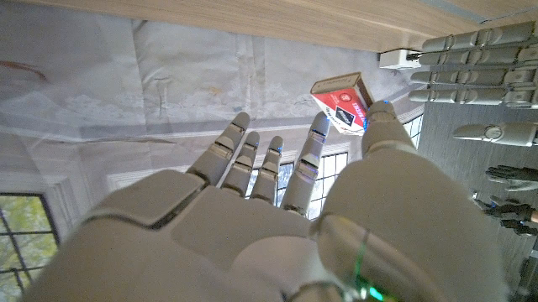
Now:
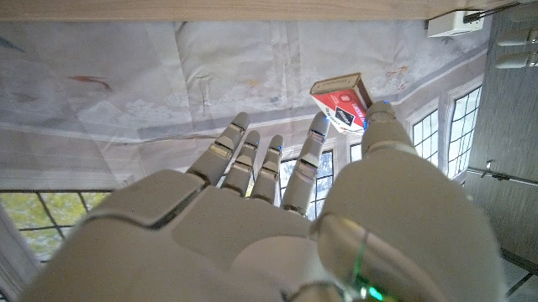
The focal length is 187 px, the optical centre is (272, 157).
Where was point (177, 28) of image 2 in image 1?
[136, 25]
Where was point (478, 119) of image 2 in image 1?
[422, 142]
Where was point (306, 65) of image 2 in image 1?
[270, 80]
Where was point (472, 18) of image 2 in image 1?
[412, 57]
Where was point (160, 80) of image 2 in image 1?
[111, 76]
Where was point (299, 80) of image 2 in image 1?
[264, 93]
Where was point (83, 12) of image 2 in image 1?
out of view
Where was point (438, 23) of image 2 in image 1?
[387, 57]
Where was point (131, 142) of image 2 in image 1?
[69, 140]
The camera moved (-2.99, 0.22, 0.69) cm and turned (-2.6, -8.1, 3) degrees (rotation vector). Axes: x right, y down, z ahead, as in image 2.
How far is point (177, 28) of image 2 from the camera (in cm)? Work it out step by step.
In image 1: (136, 25)
Lens distortion: small, but non-square pixels can throw off triangulation
Depth ≈ 35.8 cm
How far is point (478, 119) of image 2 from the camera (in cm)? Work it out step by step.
In image 1: (422, 142)
Lens distortion: small
Corrected for the turn = (422, 142) rotated by (2.6, 8.1, -3) degrees = (471, 121)
Shift in x = 471 - 478 = -7 px, too small to triangulate
Depth ≈ 77.7 cm
